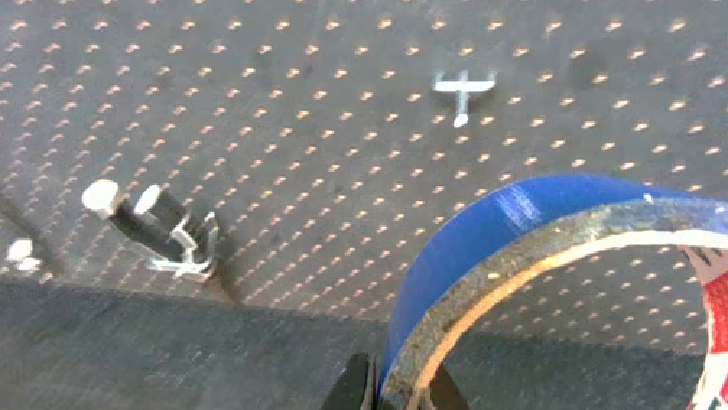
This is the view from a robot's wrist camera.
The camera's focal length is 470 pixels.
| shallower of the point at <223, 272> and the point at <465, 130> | point at <465, 130> |
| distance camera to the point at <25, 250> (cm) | 41.6 |
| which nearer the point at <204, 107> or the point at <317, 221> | point at <204, 107> |
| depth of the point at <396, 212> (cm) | 30.5 |
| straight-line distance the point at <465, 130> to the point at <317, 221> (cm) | 12.5 |
